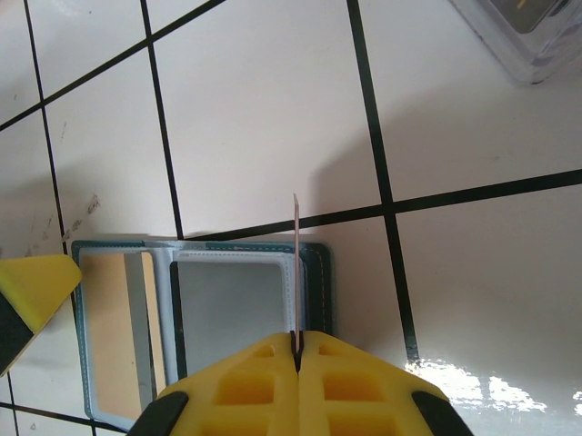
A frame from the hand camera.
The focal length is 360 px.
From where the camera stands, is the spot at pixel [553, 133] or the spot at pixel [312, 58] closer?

The spot at pixel [553, 133].

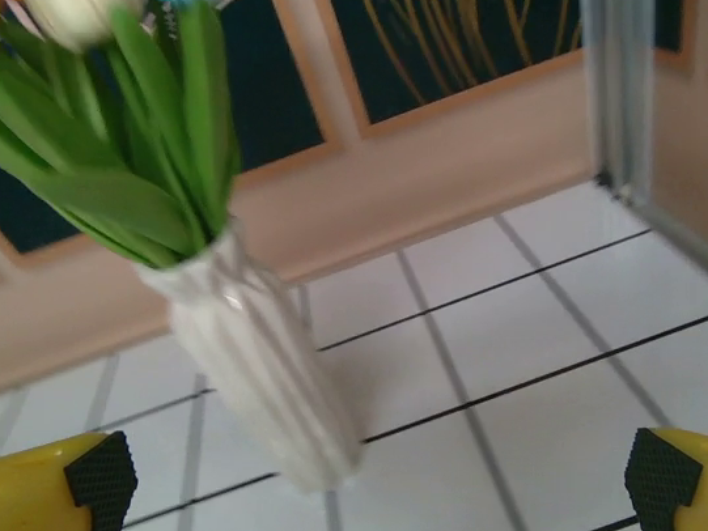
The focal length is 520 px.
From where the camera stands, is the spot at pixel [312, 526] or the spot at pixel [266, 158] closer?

The spot at pixel [312, 526].

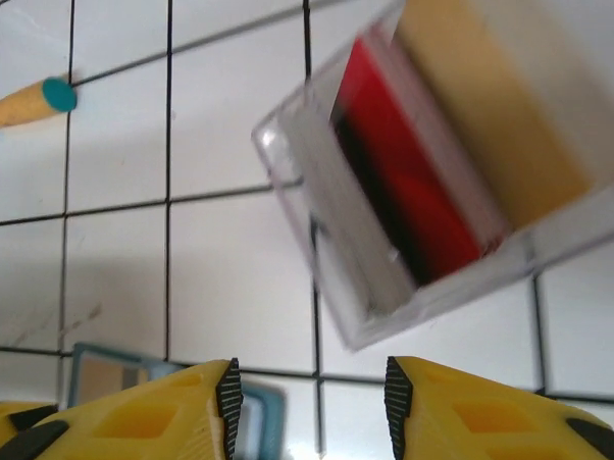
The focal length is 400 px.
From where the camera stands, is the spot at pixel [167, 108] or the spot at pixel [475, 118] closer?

The spot at pixel [475, 118].

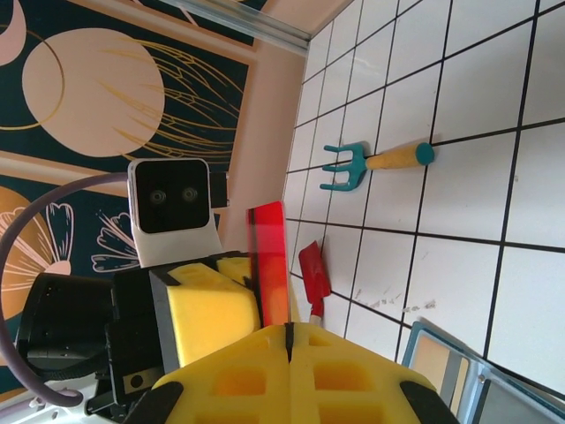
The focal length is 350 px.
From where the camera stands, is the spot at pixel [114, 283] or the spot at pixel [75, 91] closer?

The spot at pixel [114, 283].

